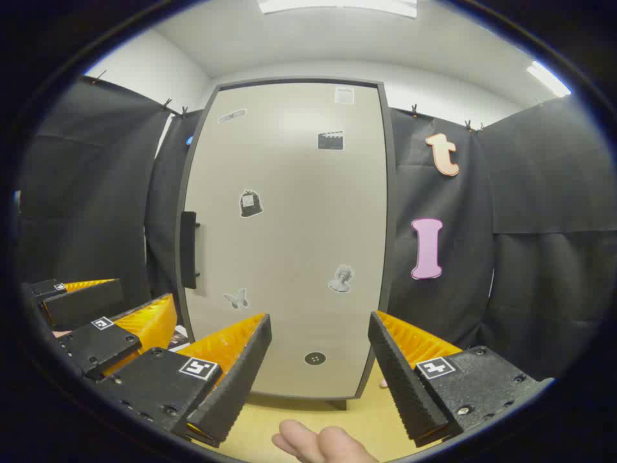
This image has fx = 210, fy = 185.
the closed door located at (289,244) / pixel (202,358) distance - 0.260 m.
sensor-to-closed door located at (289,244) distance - 0.330 m.
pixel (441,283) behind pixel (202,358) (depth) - 0.684 m.
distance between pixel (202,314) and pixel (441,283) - 0.917 m.
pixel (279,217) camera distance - 0.334 m.
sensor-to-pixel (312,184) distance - 0.328 m.
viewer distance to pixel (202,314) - 0.348 m.
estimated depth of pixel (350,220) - 0.318 m.
